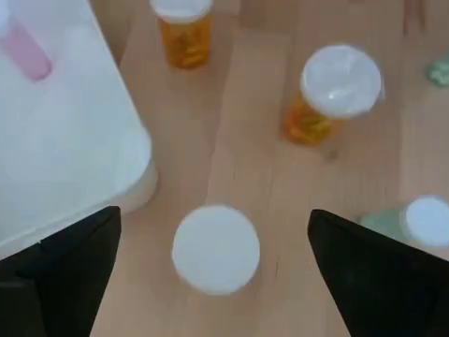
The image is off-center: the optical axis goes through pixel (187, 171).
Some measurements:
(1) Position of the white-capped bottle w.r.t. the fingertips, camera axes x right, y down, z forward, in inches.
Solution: (0.2, 0.8, 1.8)
